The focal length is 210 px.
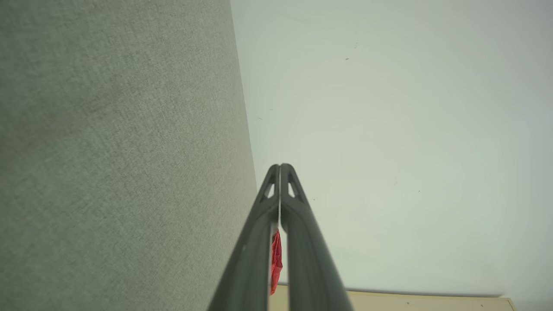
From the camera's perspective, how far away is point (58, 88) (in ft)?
0.371

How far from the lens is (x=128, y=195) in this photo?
0.548ft

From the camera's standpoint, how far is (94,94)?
0.443 ft

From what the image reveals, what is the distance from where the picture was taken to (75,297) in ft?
0.414

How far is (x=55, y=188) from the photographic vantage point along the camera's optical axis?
11.5 cm

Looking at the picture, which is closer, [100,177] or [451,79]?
[100,177]

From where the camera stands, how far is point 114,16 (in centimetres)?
14.4

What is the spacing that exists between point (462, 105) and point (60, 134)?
25.08 inches

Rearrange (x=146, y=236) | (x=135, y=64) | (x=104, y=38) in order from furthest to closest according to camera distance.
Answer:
(x=146, y=236), (x=135, y=64), (x=104, y=38)

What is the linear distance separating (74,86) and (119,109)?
1.34 inches

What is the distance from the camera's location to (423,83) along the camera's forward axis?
0.430m

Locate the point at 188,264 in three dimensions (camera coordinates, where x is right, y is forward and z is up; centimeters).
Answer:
(-11.1, 25.3, -12.4)

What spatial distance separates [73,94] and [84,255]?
10.5 cm

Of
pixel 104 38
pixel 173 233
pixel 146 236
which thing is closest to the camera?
pixel 104 38

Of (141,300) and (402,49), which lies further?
(402,49)

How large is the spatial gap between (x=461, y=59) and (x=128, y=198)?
0.597 meters

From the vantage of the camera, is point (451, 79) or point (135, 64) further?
point (451, 79)

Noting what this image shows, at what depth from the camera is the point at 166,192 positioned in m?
0.213

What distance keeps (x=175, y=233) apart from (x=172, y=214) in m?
0.025

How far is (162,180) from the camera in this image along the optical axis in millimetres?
206

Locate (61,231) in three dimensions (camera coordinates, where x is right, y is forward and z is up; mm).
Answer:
(-133, 120, -41)

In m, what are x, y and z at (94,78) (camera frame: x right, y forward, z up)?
(-0.124, 0.134, 0.058)

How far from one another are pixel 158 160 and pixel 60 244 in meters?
0.098
